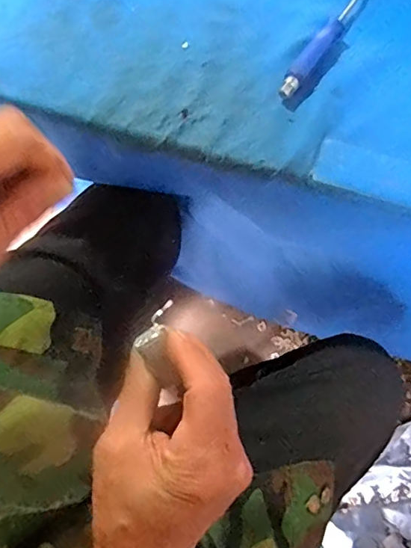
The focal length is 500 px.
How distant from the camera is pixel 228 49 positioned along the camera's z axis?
454 millimetres

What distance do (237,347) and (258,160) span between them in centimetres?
65.0

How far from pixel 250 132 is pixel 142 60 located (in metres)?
0.118

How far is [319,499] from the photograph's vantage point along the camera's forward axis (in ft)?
1.434

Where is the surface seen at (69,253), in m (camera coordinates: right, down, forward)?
(-0.138, -0.020, 0.513)

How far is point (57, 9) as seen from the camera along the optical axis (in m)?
0.459

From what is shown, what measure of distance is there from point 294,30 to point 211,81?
0.308 ft

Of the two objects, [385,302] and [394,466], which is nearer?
[385,302]

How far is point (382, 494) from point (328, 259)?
0.543 meters

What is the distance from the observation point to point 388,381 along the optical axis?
490 millimetres

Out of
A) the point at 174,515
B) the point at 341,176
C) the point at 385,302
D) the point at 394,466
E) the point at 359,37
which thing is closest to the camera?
the point at 174,515

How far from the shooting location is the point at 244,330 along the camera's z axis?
1014mm

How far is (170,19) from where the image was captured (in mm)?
462

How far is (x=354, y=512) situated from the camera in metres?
0.879

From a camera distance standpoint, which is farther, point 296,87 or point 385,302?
point 385,302

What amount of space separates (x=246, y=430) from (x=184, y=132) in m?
0.283

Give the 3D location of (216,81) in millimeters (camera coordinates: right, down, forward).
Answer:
(10, -168, 441)

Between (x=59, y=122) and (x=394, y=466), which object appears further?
(x=394, y=466)

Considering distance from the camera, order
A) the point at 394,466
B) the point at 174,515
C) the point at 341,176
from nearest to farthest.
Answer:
the point at 174,515 < the point at 341,176 < the point at 394,466

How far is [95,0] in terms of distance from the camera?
0.462 metres

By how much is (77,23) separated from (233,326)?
2.217 feet

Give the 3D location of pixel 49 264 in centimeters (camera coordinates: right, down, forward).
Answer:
(-15.6, -1.0, 50.4)

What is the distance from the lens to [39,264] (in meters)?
0.498
